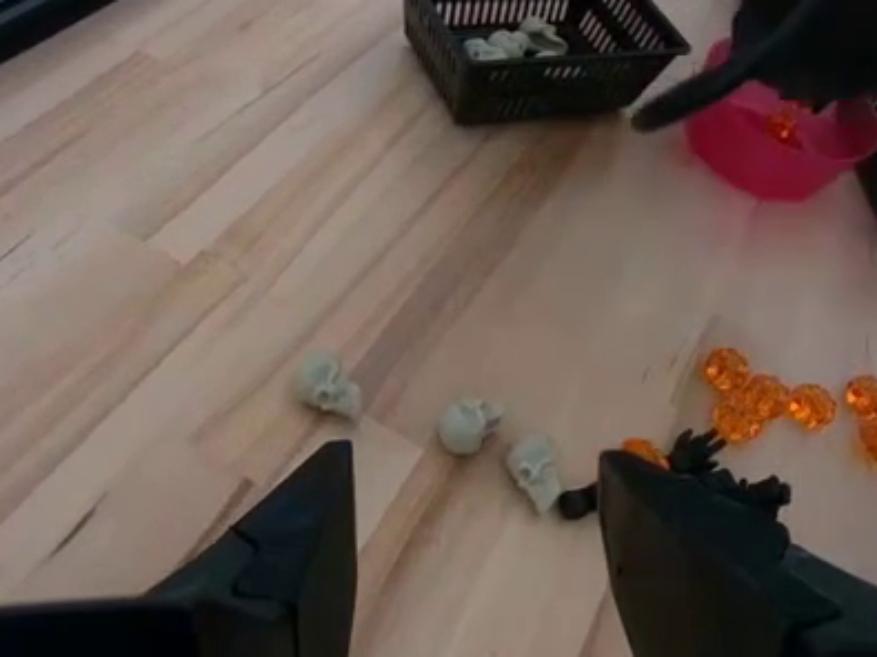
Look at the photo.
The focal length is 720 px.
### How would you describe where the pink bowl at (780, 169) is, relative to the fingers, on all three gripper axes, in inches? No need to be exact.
7 right; 1 up; 14 forward

